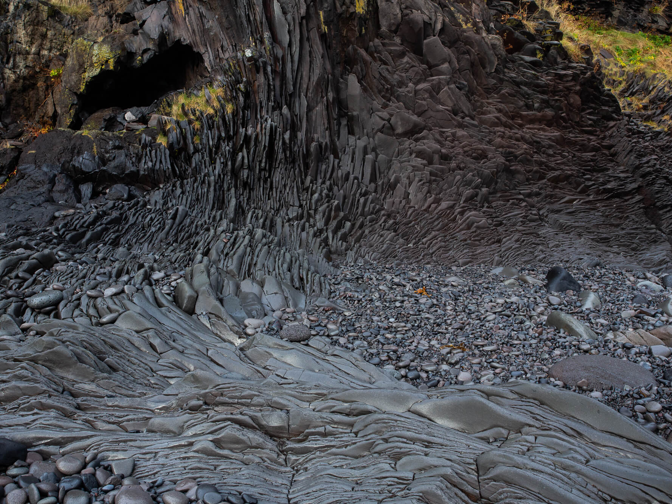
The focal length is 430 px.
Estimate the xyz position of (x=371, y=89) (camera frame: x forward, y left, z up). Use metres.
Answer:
(9.82, -0.80, 3.70)

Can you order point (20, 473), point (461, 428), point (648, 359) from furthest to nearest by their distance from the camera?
point (648, 359)
point (461, 428)
point (20, 473)

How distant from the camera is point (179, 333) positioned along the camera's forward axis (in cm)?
520

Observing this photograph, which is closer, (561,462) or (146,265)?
(561,462)

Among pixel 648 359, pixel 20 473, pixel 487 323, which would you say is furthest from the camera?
pixel 487 323

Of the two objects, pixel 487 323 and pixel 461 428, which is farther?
pixel 487 323

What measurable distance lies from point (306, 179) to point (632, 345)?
5.77 metres

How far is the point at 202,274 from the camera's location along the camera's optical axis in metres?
6.17

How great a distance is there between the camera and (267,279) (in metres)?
6.61

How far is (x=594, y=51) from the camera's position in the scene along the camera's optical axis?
40.0ft

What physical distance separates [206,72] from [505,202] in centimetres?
699

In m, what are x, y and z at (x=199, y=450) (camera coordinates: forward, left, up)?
(3.15, 1.01, -1.46)

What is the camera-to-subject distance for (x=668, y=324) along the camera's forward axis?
5.71 meters

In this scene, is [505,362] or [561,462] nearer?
[561,462]

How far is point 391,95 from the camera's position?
9983 millimetres

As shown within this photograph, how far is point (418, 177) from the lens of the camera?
945cm

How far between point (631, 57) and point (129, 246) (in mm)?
13711

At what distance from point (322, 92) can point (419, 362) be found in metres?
6.00

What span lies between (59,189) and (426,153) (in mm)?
7203

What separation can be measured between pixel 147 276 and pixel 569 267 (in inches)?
305

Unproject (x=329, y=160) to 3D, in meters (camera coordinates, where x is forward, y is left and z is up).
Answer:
(8.78, 0.13, 1.86)

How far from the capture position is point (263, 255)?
6987 mm

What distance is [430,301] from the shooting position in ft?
21.8
